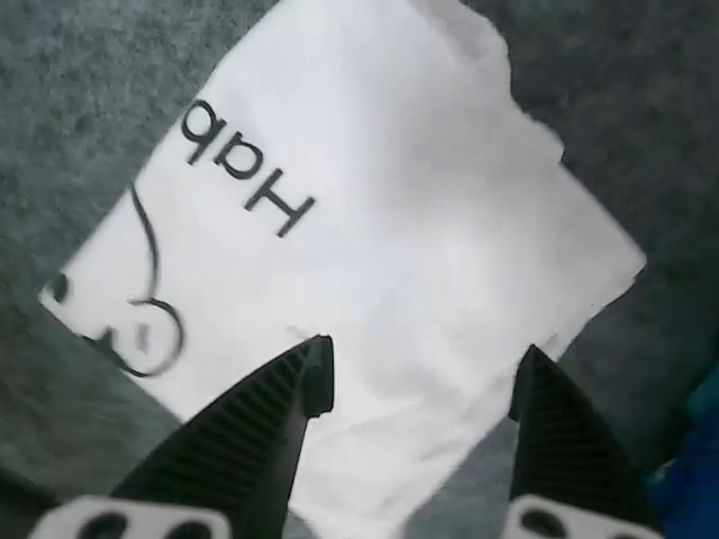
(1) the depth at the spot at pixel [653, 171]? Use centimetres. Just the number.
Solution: 17.1
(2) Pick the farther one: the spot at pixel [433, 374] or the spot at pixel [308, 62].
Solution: spot at pixel [433, 374]
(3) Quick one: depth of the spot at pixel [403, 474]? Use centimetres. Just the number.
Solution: 21.0
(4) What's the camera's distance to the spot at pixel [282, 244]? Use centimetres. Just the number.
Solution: 18.6
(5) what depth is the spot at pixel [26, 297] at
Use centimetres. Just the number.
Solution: 19.8
